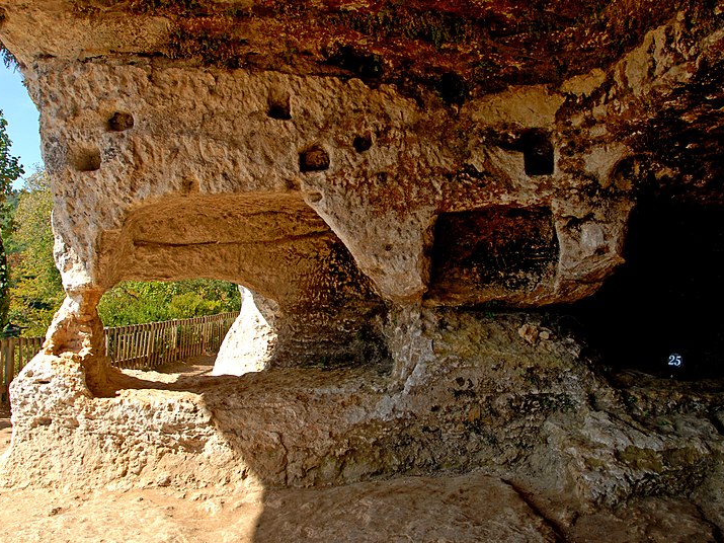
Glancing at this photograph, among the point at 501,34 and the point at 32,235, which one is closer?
the point at 501,34

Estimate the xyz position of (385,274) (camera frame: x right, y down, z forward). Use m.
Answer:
(0.18, 0.02, 3.91)

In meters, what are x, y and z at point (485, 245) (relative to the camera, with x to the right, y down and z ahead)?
(1.04, -0.22, 4.27)

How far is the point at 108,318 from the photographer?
11838 mm

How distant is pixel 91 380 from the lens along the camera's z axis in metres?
4.28

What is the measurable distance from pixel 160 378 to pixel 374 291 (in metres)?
2.26

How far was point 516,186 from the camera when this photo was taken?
3.78 metres

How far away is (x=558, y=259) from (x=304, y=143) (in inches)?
85.4

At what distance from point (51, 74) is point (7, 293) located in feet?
24.8

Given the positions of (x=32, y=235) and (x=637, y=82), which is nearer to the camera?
(x=637, y=82)

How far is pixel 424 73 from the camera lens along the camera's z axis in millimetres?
3913

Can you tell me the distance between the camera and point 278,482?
3.93m

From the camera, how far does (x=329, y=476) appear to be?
3898 mm

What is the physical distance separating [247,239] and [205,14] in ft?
7.70

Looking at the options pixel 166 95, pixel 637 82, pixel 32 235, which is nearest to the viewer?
pixel 637 82

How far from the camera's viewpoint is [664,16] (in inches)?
116

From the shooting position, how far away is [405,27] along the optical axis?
11.7ft

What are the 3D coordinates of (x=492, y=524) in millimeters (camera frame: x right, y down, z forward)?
(763, 1476, 2977)

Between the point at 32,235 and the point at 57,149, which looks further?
the point at 32,235

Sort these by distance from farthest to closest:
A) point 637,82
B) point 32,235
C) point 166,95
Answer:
point 32,235 → point 166,95 → point 637,82

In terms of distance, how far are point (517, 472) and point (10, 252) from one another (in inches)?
816

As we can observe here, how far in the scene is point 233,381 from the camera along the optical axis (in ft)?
14.9

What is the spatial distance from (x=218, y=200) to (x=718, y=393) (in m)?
4.00
